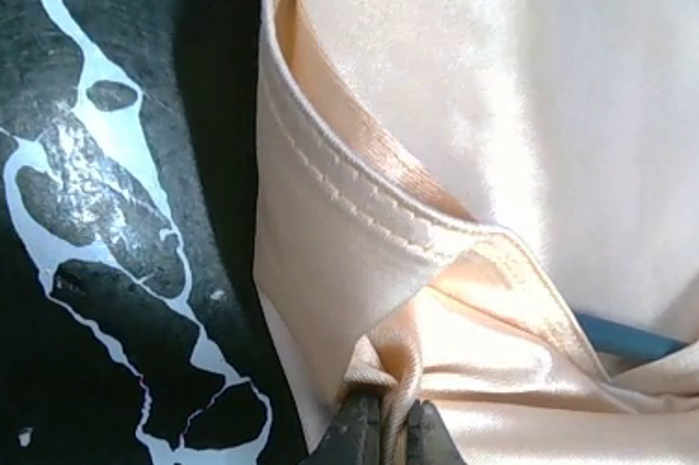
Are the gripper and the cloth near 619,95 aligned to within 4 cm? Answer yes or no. no
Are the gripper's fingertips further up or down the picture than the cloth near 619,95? down
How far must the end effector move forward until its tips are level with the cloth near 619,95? 8 cm
